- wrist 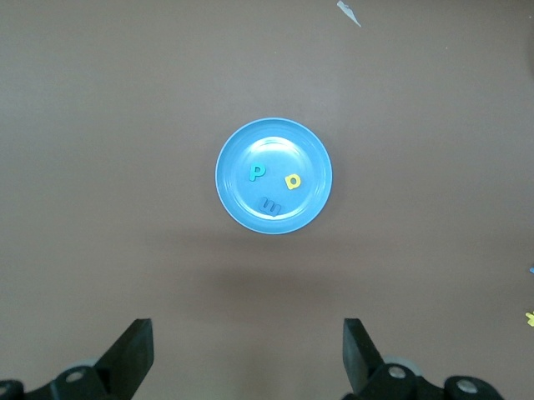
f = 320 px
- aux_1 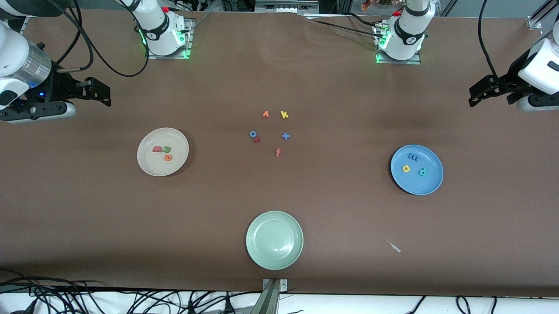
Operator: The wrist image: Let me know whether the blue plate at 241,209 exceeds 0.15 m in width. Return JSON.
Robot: {"value": true}
